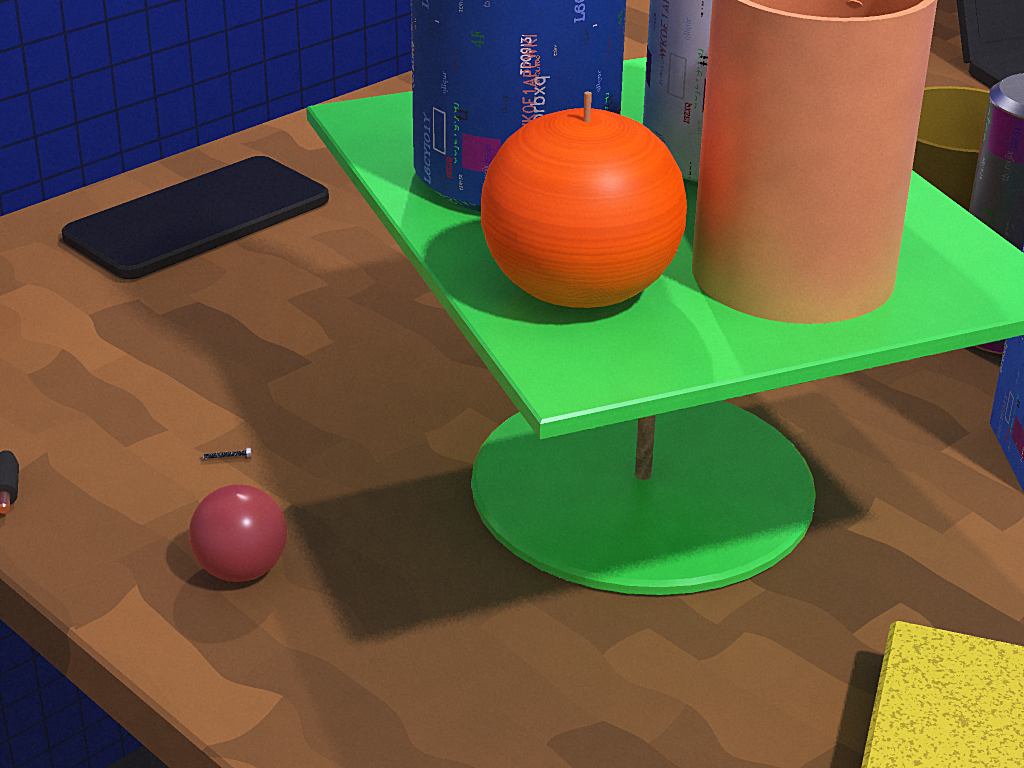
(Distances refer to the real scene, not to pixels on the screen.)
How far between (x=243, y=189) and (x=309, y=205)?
0.134ft

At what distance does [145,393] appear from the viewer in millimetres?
848

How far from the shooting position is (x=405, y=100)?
2.573ft

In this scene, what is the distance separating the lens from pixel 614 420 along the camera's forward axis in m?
0.581

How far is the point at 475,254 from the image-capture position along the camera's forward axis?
664mm

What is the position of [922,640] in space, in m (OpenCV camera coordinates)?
(0.155, 0.097, 0.665)

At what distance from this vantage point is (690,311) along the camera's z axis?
24.82 inches

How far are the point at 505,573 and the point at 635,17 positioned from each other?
2.125 feet

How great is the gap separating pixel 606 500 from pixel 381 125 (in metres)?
0.189

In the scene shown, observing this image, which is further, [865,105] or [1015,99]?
[1015,99]

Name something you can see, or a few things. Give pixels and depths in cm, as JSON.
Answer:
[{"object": "ball", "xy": [237, 533], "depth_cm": 70.4}, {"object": "mug", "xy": [808, 153], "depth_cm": 58.9}]

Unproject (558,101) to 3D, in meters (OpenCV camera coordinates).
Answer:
(0.017, -0.106, 0.663)

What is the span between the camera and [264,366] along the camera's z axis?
870 millimetres

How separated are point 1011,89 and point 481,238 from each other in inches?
12.04

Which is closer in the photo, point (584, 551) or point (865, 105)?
point (865, 105)

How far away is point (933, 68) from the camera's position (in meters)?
1.204

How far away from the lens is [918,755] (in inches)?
24.16

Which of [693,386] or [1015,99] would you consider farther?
[1015,99]
